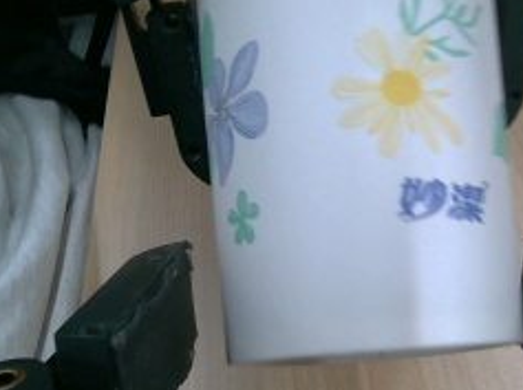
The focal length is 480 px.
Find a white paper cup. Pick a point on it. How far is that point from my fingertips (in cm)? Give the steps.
Where the fingertips would meet: pixel (353, 283), depth ≈ 11.2 cm
White paper cup: pixel (367, 241), depth ≈ 8.1 cm
Forward = object depth - fingertip depth = 8.1 - 11.2 = -3.1 cm
Right of the fingertips ≈ 0.0 cm
Down from the fingertips ≈ -0.9 cm
Total distance = sqrt(forward^2 + right^2 + down^2) = sqrt((-3.1)^2 + 0.0^2 + (-0.9)^2) = 3.2 cm
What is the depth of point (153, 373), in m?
0.076
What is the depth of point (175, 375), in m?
0.085
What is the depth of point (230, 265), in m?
0.090
